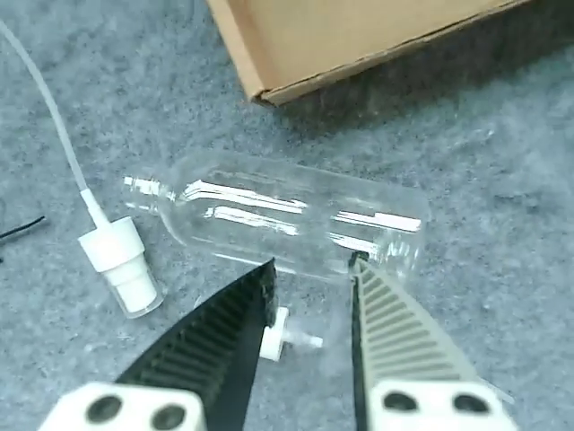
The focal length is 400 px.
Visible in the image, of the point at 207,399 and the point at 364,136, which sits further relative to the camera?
the point at 364,136

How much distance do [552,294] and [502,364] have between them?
3.7 centimetres

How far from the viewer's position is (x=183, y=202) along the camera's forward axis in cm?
17.9

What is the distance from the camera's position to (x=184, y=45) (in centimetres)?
16.4

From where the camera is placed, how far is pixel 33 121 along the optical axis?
178mm

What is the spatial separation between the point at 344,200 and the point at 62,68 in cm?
13.1

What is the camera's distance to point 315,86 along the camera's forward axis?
144 millimetres

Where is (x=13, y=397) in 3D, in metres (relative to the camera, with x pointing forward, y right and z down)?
(0.211, -0.144, 0.095)

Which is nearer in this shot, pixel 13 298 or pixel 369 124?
pixel 369 124

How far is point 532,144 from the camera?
16.0 cm

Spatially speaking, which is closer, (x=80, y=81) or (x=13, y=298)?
(x=80, y=81)

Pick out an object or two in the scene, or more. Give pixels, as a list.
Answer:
- uncapped clear bottle (287, 225)

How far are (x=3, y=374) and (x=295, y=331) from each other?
15.5 cm

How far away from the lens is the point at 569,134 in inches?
6.22

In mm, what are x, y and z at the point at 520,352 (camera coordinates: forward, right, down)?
(179, 103, 60)

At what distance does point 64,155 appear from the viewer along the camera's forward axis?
0.590 ft

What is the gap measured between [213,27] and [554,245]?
0.542 ft

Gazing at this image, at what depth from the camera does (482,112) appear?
15.9 centimetres
